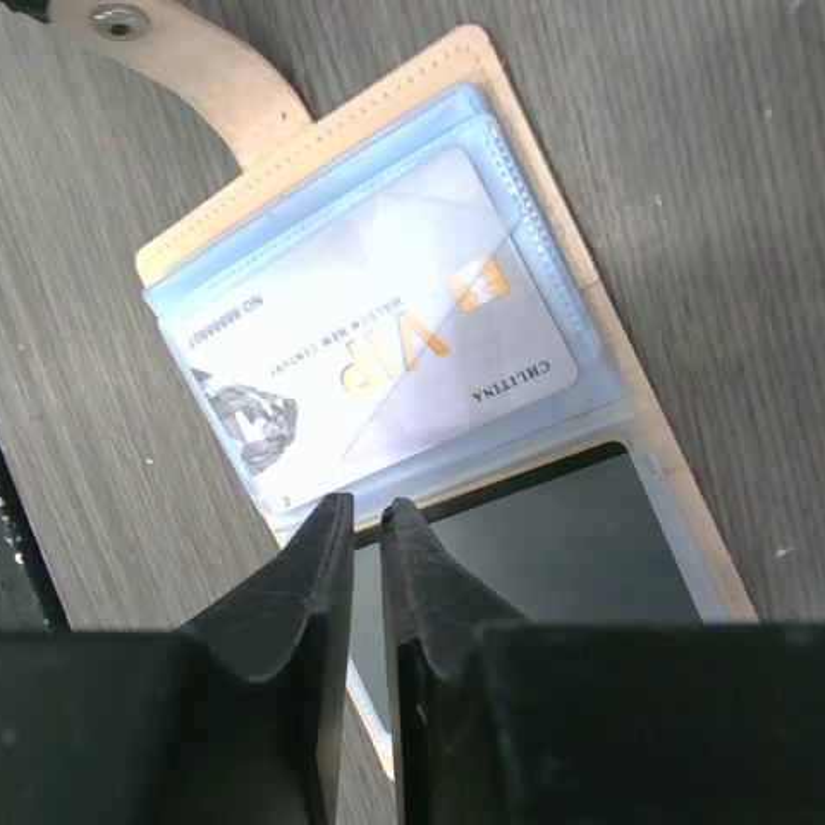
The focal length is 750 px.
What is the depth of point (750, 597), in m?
0.160
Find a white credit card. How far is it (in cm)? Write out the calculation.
Pixel: (384, 339)
Edges: (311, 233), (427, 448)
Apparent span = sqrt((427 - 311)^2 + (448 - 233)^2) = 244 px
Physical span: about 5.4 cm
Depth = focal length * physical span / apparent span = 750 * 5.4 / 244 = 16.6 cm
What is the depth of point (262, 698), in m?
0.047
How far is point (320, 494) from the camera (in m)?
0.184
